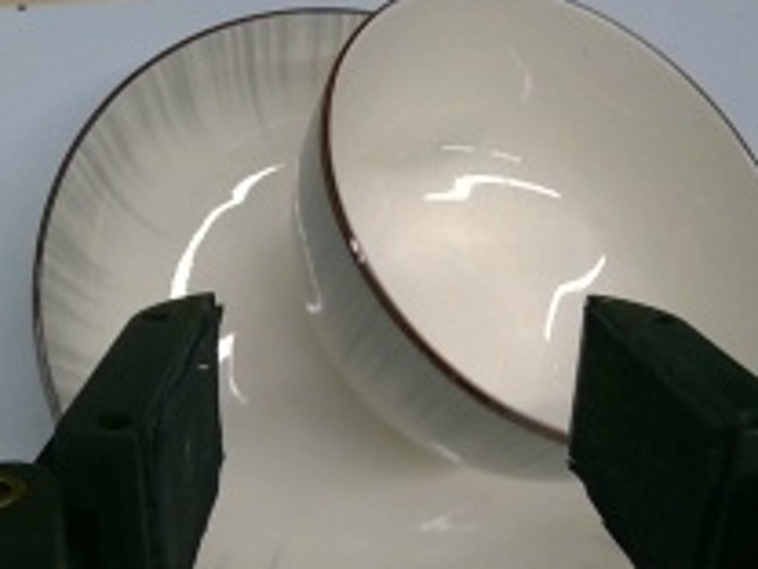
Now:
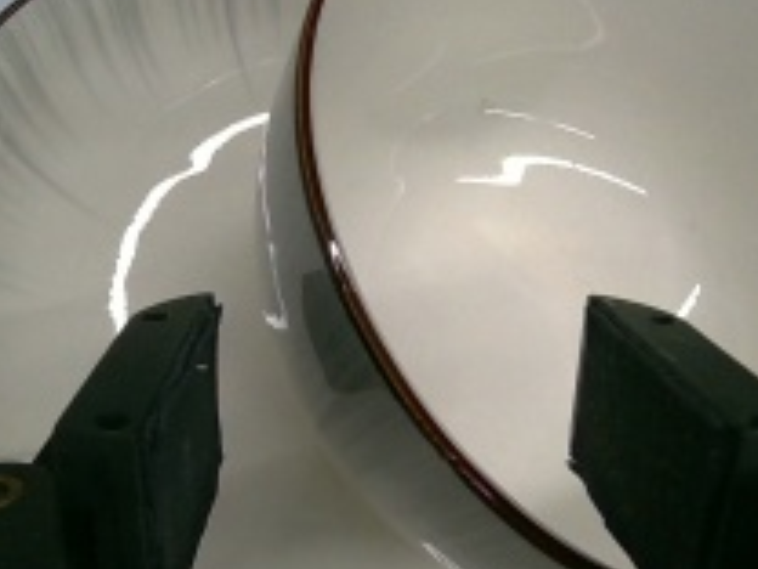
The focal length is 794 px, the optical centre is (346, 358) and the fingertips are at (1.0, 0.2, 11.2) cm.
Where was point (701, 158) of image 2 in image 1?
[602, 172]
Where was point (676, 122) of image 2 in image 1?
[581, 147]
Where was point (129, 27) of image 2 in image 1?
[184, 103]
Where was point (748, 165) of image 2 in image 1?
[635, 175]
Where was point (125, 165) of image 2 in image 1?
[185, 201]
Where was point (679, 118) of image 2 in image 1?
[584, 144]
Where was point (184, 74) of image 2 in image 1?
[222, 134]
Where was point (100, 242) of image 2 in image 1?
[170, 257]
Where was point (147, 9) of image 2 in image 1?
[196, 89]
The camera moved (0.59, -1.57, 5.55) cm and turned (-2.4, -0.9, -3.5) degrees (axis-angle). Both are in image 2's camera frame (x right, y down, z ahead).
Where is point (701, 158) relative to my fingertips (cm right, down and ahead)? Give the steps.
In image 1: (602, 172)
Lens distortion: small
Corrected for the turn = (602, 172) rotated by (2.4, 0.9, 3.5) degrees = (631, 152)
Shift in x = 631 - 701 = -70 px
Pixels from centre = 631 - 346 = 285 px
Depth = (focal length · move right - pixels from centre · move ahead) / shift = (794 · 0.59 - 285 · 5.55) / (-70) = (468.46 - 1581.75) / (-70) = -1113.29 / (-70) = 15.9 cm
Right of the camera = (x - centre x) · depth / focal length = (701 - 346) · 15.9 / 794 = 7.1 cm
Down from the camera = (y - centre y) · depth / focal length = (158 - 358) · 15.9 / 794 = -4.0 cm
From the fingertips = (right, down, depth) - fingertips = (7.1, -4.0, 15.9) - (1.0, 0.2, 11.2) = (6.1, -4.2, 4.7) cm
Between the fingers? no
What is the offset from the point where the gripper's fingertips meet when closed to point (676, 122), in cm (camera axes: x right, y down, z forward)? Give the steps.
In image 1: (581, 147)
Lens distortion: small
Corrected for the turn = (581, 147) rotated by (2.4, 0.9, 3.5) degrees = (611, 125)
Shift in x = 611 - 676 = -65 px
Pixels from centre = 611 - 346 = 265 px
Depth = (focal length · move right - pixels from centre · move ahead) / shift = (794 · 0.59 - 265 · 5.55) / (-65) = (468.46 - 1470.75) / (-65) = -1002.29 / (-65) = 15.4 cm
Right of the camera = (x - centre x) · depth / focal length = (676 - 346) · 15.4 / 794 = 6.4 cm
Down from the camera = (y - centre y) · depth / focal length = (122 - 358) · 15.4 / 794 = -4.6 cm
From the fingertips = (right, down, depth) - fingertips = (6.4, -4.6, 15.4) - (1.0, 0.2, 11.2) = (5.4, -4.8, 4.2) cm
Between the fingers? no
